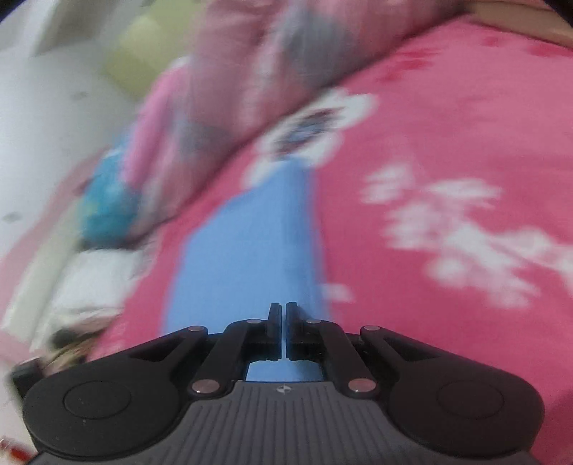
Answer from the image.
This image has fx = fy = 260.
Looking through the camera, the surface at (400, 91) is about 27 centimetres away.
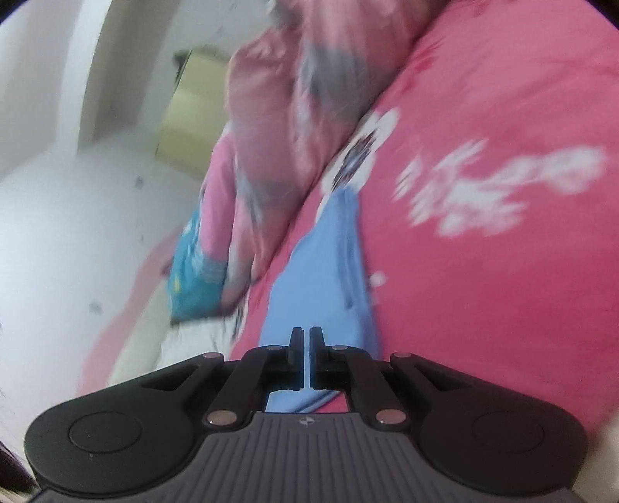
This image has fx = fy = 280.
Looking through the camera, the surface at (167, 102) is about 223 centimetres away.
